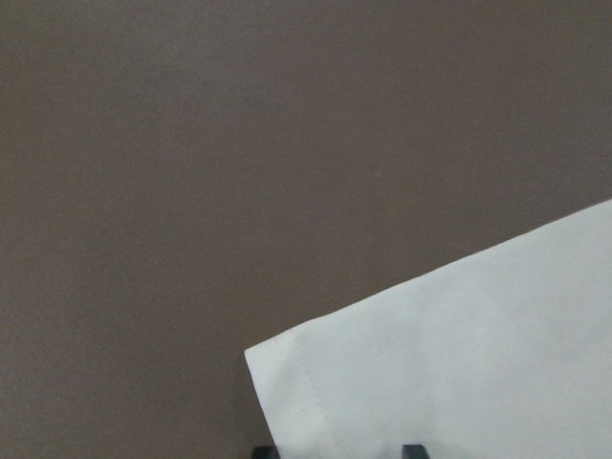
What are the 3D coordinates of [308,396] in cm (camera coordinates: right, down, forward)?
(0.1, 5.9, 15.9)

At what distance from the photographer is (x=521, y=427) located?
0.15m

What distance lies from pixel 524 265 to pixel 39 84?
0.722ft

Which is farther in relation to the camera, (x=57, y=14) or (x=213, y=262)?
(x=57, y=14)

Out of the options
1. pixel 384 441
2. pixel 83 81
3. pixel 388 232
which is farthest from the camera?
pixel 83 81

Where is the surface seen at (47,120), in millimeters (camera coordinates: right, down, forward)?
(-113, -49, 194)

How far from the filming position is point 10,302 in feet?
0.56

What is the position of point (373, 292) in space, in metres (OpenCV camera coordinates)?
(0.026, 0.023, 0.170)

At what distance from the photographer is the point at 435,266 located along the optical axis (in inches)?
6.77

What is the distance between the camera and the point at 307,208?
17.9 centimetres

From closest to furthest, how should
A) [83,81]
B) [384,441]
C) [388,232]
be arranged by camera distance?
[384,441] < [388,232] < [83,81]

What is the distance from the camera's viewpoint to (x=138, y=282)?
0.567 ft

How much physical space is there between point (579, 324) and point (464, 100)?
0.10 metres

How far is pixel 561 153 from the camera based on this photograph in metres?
0.18

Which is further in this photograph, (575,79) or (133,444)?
(575,79)

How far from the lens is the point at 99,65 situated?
0.20 m

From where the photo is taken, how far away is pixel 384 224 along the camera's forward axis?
0.580 ft

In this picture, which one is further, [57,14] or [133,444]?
[57,14]

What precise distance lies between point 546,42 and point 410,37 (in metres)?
0.06

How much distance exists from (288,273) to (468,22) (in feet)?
0.46

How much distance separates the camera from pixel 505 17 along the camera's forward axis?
20.2 cm

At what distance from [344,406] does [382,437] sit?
0.02m

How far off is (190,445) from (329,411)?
5.0 centimetres
